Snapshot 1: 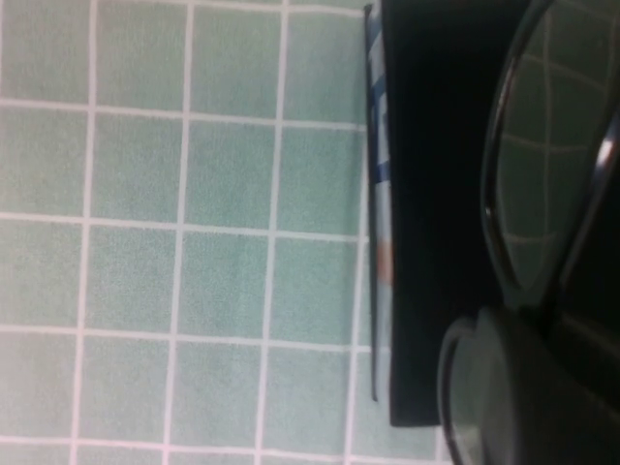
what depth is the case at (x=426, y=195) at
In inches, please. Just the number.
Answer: 9
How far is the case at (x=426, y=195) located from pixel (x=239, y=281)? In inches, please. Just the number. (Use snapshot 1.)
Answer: 3
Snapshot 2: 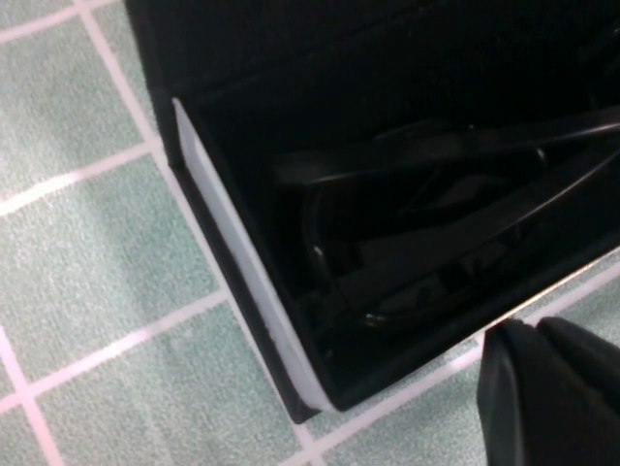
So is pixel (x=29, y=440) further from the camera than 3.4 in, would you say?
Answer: Yes
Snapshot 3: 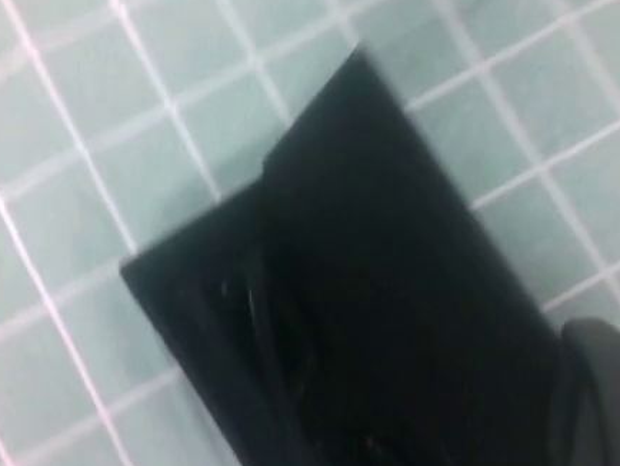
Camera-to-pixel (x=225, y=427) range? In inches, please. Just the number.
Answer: 12
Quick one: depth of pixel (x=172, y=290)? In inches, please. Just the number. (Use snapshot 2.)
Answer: 5
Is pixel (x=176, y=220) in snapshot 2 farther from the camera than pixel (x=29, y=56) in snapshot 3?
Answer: No
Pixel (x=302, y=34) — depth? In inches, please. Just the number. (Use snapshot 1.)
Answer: 10
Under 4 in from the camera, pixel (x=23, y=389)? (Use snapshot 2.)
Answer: No
